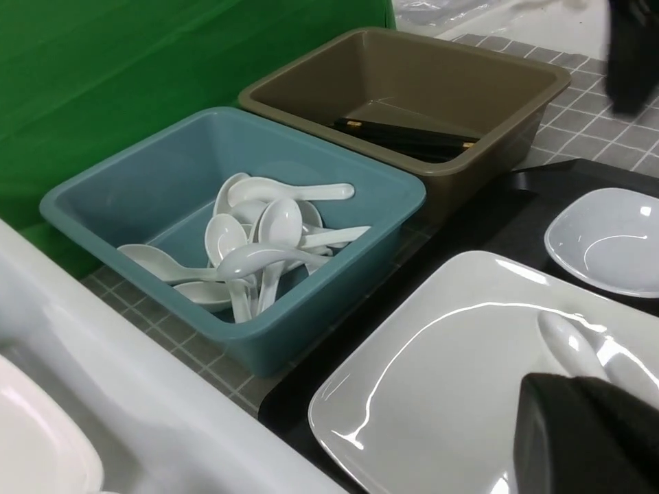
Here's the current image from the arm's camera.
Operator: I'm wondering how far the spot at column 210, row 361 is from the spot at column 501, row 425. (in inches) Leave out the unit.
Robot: 9.4
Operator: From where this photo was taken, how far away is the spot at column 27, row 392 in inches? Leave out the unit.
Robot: 19.5
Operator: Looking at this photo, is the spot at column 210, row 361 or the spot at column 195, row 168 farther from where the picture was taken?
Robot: spot at column 195, row 168
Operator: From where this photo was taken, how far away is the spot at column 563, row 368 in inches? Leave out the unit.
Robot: 18.1
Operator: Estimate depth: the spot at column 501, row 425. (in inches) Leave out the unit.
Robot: 17.1
